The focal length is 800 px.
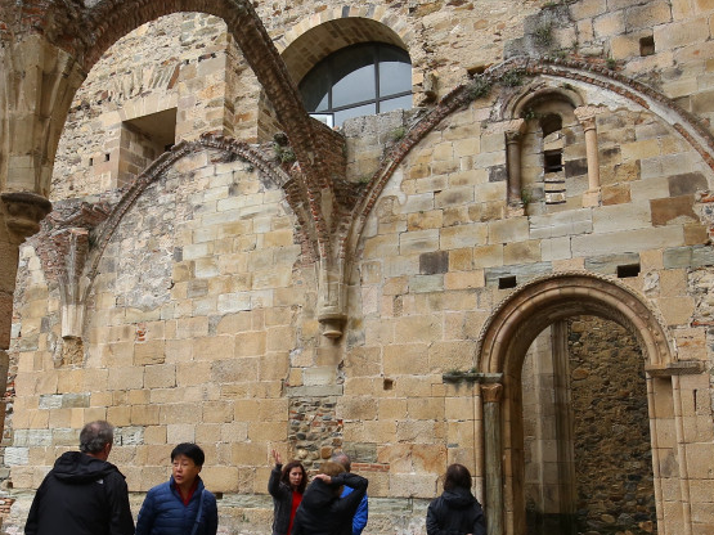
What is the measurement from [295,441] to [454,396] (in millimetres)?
1857

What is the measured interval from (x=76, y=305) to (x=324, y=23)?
580 centimetres

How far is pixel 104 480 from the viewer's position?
3609 millimetres

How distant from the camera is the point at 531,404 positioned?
11.5m

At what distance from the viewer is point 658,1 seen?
319 inches

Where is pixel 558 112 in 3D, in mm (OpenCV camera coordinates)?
(1996, -1543, 8339)

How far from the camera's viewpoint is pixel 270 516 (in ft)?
27.9

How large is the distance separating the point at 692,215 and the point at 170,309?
581cm

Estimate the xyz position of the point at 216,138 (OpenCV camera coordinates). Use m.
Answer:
(-1.78, -1.61, 10.02)

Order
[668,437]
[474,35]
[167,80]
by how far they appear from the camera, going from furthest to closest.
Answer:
[167,80] → [474,35] → [668,437]

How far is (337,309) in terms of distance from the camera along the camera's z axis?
857 centimetres

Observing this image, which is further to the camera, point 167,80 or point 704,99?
point 167,80

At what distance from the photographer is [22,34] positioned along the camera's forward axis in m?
4.96

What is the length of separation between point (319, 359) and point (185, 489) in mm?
4853

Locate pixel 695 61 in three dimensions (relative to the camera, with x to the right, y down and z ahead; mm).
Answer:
(3087, -1892, 7798)

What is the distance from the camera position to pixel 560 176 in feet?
26.6

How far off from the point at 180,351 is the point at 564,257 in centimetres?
455

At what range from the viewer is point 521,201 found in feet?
26.7

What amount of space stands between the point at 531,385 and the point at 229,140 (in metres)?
5.38

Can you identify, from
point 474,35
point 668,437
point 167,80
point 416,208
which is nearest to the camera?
point 668,437

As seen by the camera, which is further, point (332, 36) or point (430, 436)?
point (332, 36)

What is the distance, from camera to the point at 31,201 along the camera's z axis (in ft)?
15.5

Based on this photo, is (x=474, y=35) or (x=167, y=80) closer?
(x=474, y=35)
